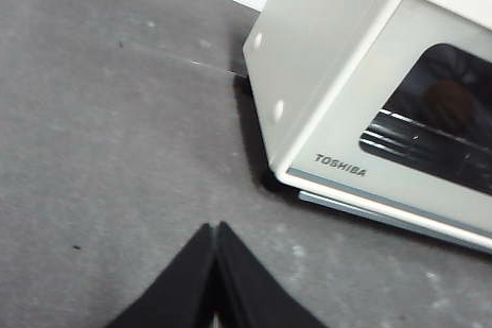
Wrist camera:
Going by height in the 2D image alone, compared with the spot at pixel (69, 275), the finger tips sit higher.
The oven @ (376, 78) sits 0.209 metres from the gripper's fingertips.
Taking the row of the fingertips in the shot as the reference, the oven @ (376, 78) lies above it.
